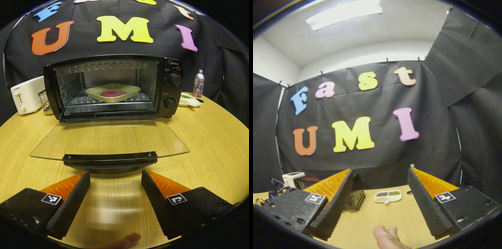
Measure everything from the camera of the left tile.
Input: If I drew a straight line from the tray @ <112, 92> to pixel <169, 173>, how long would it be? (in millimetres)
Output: 279
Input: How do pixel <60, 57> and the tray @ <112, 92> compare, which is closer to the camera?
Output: tray @ <112, 92>
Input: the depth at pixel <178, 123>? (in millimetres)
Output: 293
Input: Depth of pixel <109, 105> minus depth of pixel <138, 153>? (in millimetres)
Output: 136
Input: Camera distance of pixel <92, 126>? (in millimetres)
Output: 278
